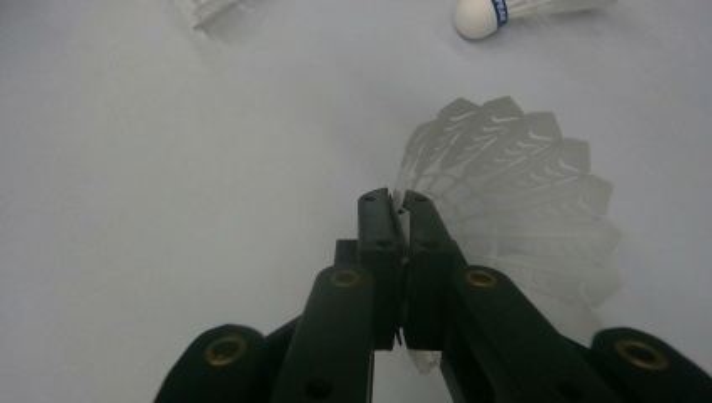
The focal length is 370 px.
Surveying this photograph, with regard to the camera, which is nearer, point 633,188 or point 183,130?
point 633,188

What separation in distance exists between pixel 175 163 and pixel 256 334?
16.3cm

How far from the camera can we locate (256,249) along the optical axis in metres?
0.179

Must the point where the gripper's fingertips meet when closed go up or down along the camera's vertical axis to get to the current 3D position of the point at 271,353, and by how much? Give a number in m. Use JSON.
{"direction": "down", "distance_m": 0.018}

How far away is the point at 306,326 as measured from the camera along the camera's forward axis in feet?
0.200

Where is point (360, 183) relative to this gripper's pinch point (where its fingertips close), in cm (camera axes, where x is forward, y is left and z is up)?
(7.5, 0.6, 1.8)

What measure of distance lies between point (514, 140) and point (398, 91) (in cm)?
8.0

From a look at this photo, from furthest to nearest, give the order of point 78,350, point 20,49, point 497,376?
point 20,49, point 78,350, point 497,376

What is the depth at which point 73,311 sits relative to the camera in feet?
0.565

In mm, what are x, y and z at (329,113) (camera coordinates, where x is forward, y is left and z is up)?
(201, 14, 49)

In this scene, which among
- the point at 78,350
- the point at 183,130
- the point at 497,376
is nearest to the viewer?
the point at 497,376

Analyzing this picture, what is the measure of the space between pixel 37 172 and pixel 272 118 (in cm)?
13.1

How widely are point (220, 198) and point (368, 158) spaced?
0.079 m

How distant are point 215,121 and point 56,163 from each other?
0.090 metres

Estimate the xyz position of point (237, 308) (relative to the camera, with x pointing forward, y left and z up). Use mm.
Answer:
(170, 55, -50)

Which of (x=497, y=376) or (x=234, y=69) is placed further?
(x=234, y=69)

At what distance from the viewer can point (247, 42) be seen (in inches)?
8.65

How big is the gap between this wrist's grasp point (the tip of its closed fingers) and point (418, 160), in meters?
0.055

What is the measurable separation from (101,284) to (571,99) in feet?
0.852

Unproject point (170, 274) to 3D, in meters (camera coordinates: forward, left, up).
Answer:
(0.176, 0.089, -0.035)

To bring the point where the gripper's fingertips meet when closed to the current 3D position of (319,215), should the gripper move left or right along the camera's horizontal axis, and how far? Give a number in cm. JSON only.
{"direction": "left", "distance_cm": 2.6}

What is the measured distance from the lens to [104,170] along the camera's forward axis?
0.196 meters

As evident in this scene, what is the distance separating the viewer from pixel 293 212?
7.23 inches

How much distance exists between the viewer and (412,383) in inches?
6.14

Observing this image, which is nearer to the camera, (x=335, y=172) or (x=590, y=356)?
(x=590, y=356)

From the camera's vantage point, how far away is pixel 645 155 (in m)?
0.184

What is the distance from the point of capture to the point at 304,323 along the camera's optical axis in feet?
0.203
